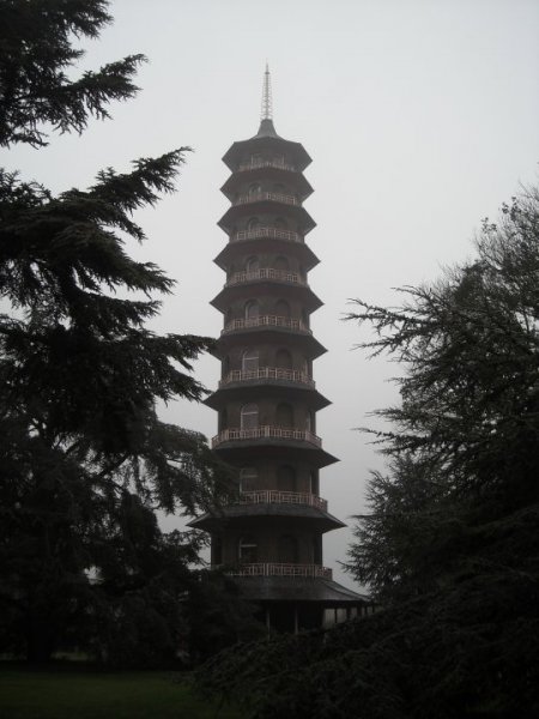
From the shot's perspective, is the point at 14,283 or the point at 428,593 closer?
the point at 428,593

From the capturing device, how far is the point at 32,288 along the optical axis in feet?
31.0

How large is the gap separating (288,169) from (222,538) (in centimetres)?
1866

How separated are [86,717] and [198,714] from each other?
1.94 meters

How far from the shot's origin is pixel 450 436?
25.8ft

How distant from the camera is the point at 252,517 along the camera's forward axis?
26500 mm

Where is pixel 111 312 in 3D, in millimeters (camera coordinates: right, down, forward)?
(-2289, -688, 9391)

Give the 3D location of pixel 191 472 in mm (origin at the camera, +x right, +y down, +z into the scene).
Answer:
(-2848, 4109, 23453)

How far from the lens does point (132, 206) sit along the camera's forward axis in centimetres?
971

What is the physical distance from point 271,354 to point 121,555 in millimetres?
11507

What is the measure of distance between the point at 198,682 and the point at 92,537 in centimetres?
1525

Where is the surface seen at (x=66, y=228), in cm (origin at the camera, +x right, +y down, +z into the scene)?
(-245, -158, 780)

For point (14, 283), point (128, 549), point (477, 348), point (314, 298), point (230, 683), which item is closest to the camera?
point (230, 683)

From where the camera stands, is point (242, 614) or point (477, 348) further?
point (242, 614)

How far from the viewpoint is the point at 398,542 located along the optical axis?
8109 millimetres

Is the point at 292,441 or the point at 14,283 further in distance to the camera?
the point at 292,441

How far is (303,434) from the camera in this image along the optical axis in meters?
28.5

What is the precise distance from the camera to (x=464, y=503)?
8.19 m

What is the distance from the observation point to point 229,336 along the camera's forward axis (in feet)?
98.1

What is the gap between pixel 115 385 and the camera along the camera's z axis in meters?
9.08

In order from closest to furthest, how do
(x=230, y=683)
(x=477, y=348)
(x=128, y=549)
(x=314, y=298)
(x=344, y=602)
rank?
1. (x=230, y=683)
2. (x=477, y=348)
3. (x=128, y=549)
4. (x=344, y=602)
5. (x=314, y=298)

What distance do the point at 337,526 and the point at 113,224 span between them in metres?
22.5

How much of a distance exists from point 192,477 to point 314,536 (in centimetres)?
785
